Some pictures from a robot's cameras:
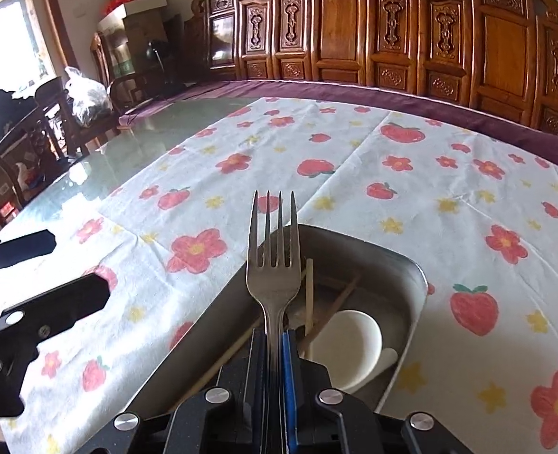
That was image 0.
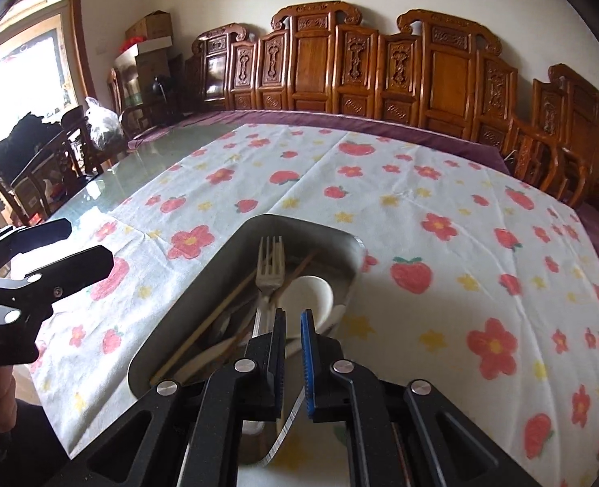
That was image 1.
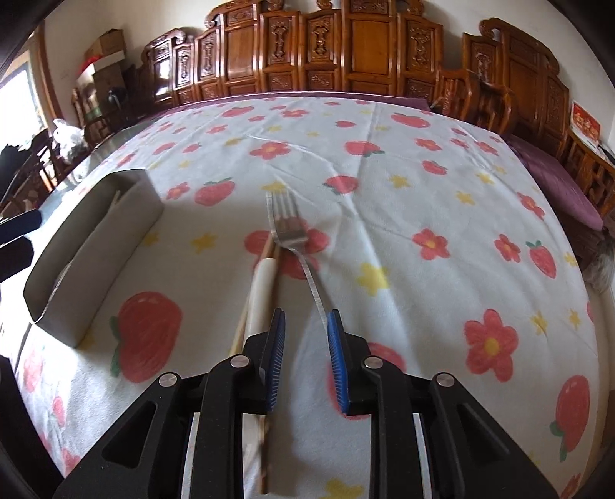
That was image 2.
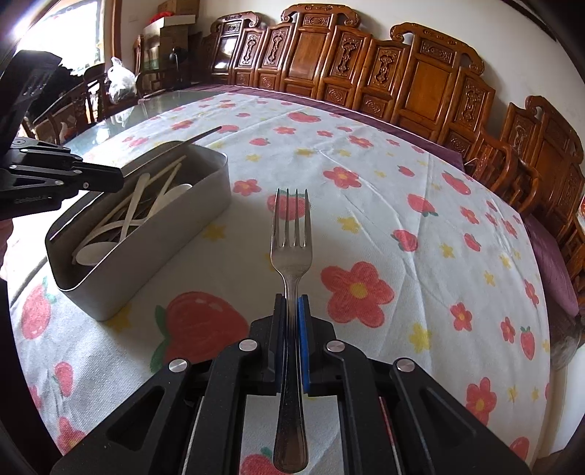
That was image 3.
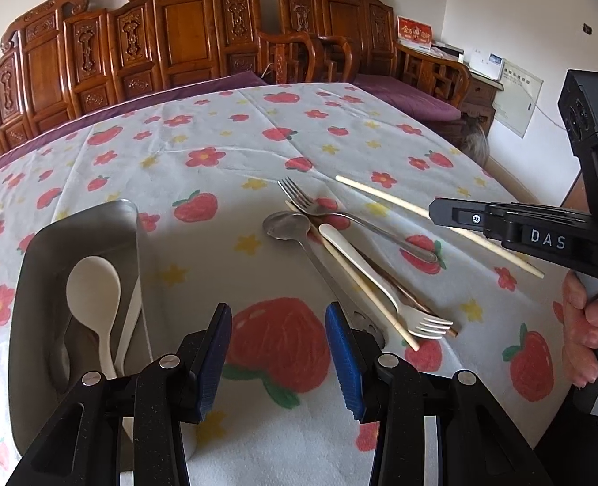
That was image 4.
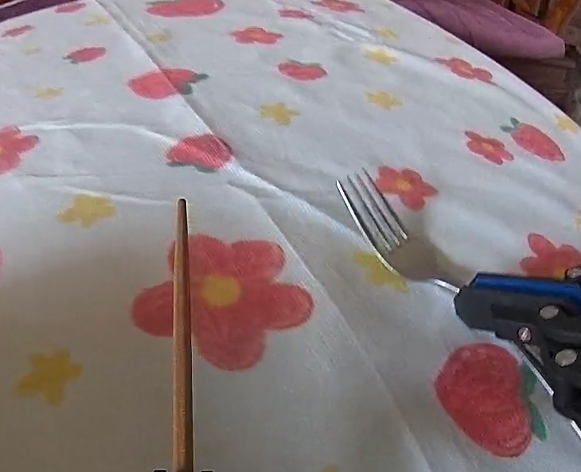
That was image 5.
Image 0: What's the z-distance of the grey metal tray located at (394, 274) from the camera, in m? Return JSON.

{"value_m": 0.198}

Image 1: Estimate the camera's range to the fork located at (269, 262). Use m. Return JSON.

{"value_m": 0.244}

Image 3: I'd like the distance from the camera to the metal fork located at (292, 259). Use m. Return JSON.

{"value_m": 0.144}

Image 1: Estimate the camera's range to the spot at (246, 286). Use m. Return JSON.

{"value_m": 0.248}

